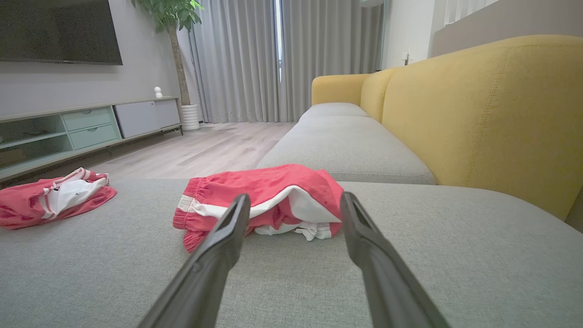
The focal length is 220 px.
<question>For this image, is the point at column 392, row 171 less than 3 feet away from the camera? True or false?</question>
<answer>true</answer>
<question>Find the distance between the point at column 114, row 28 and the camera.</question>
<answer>Roughly 7.4 feet from the viewpoint.</answer>
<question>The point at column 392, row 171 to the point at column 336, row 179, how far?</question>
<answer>Straight line: 0.5 feet.</answer>
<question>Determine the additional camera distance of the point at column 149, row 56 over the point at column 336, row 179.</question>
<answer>About 7.2 feet.</answer>
